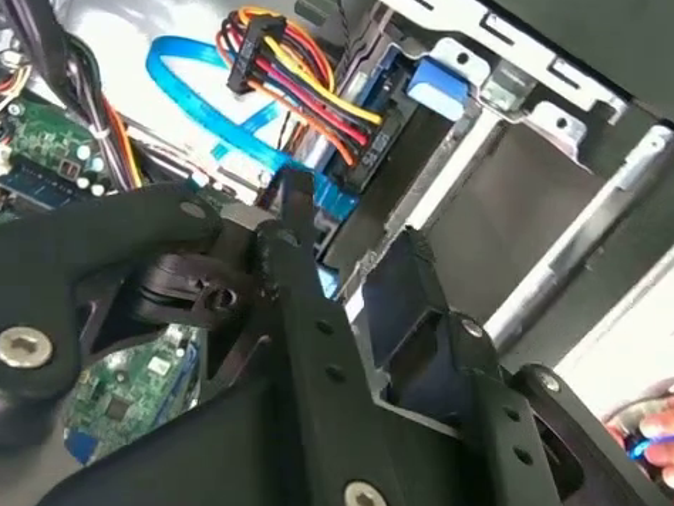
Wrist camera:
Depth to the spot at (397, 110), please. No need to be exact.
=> That's 17 cm.
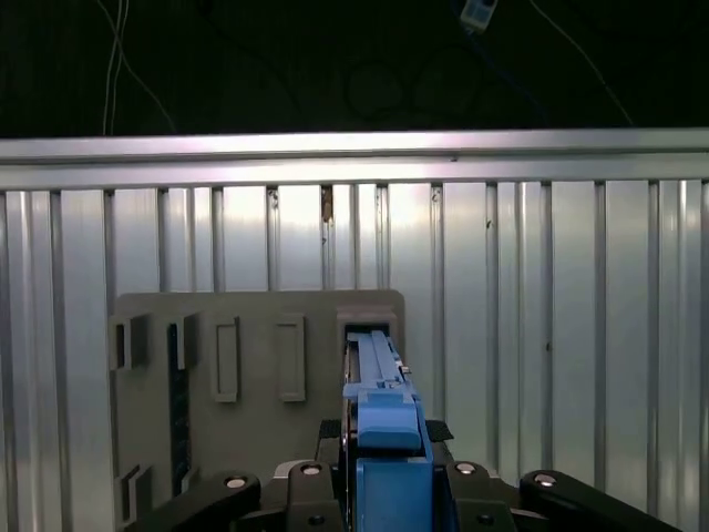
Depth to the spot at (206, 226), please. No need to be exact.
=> That's 32 cm.
